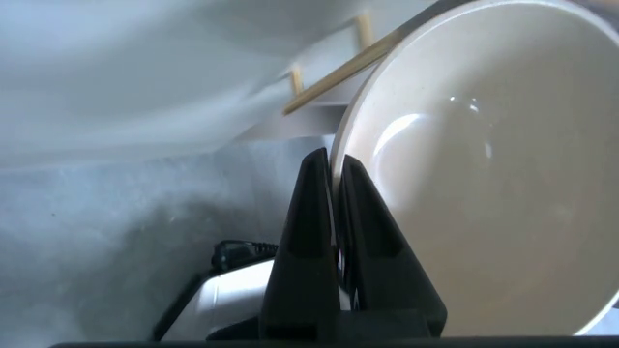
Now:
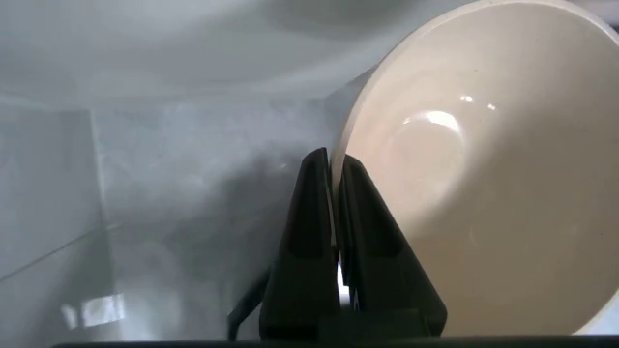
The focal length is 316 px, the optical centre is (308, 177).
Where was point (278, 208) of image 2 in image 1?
[179, 251]
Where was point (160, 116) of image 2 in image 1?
[54, 176]
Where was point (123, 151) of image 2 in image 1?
[10, 213]
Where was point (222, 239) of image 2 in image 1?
[125, 288]
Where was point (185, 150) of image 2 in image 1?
[82, 206]
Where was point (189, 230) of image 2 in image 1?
[87, 284]
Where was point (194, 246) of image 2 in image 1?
[94, 299]
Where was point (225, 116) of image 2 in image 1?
[123, 172]
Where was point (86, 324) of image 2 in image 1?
out of view
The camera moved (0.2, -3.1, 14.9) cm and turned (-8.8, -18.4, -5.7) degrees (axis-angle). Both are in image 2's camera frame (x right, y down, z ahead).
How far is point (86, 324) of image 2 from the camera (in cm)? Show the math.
Same point in image 1: out of view, so can't triangulate
Depth by eye ≈ 52.6 cm
